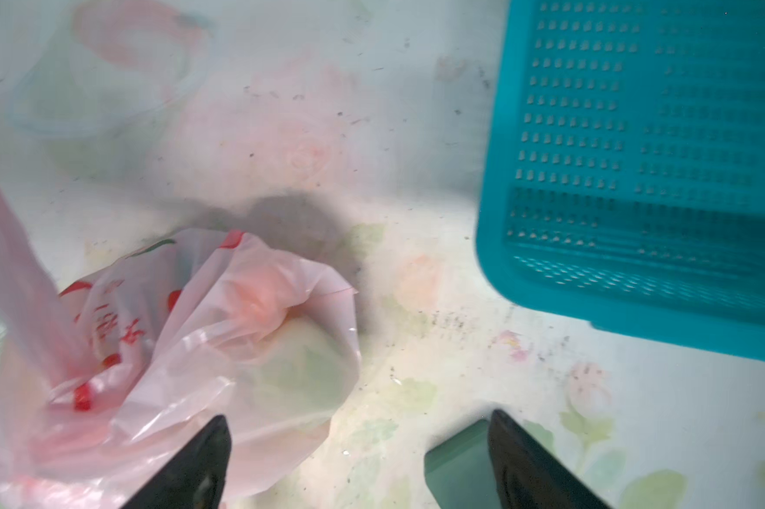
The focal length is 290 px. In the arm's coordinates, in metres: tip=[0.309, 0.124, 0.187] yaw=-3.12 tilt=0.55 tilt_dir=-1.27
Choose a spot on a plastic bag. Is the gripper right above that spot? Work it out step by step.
Plastic bag: at (96, 428)
Going straight down, the gripper lands at: (383, 331)
Error right in the image ≈ -0.132 m
Error up in the image ≈ -0.023 m
Image right, in the arm's axes = (cos(yaw), sin(yaw)) = (cos(-3.12), sin(-3.12)) = (-1.000, -0.022)
Image up, in the arm's axes = (-sin(yaw), cos(yaw)) = (0.022, -1.000)
Move = error right · image right + error up · image up = -0.132 · (-1.000, -0.022) + (-0.023) · (0.022, -1.000) = (0.131, 0.026) m
New position = tip + move = (0.309, 0.124) + (0.131, 0.026) = (0.440, 0.150) m
Distance to move = √(0.131² + 0.026²) = 0.134 m
Lined up (within 0.02 m)? 0.134 ≥ 0.02, so no
